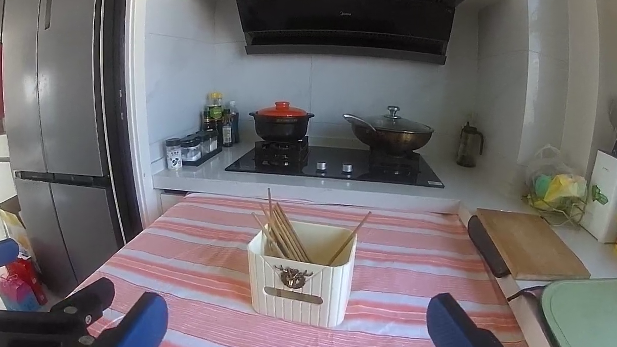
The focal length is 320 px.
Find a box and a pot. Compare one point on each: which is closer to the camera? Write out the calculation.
Box: at (308, 293), depth ≈ 46.6 cm
Pot: at (280, 122), depth ≈ 112.7 cm
Comparison: 46.6 < 112.7
Closer: box
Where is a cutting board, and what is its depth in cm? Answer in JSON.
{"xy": [532, 252], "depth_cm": 53.6}
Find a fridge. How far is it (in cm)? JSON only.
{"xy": [49, 191], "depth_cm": 112.1}
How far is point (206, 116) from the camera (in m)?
1.35
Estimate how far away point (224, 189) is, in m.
0.99
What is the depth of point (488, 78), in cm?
107.4
